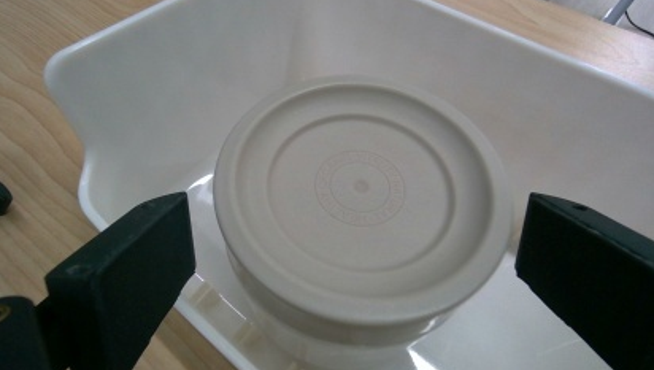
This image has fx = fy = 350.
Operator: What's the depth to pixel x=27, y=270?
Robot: 16.6 cm.
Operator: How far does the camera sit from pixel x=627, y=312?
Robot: 6.5 cm.
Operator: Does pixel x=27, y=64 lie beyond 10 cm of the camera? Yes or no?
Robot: Yes.
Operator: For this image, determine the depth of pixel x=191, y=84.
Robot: 16.4 cm.
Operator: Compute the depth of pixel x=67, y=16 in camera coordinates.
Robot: 28.5 cm.
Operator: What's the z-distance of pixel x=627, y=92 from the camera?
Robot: 12.1 cm.
